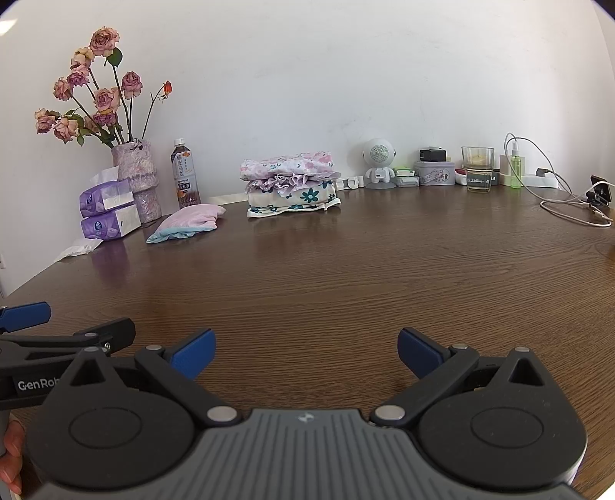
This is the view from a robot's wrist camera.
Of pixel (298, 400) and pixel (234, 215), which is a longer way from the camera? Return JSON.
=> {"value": "pixel (234, 215)"}
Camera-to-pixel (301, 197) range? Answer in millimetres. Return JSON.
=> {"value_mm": 545}
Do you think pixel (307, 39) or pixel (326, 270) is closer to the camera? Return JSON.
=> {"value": "pixel (326, 270)"}
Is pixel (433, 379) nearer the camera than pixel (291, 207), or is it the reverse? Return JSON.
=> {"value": "pixel (433, 379)"}
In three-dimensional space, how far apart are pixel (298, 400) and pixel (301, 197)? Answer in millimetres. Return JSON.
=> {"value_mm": 447}
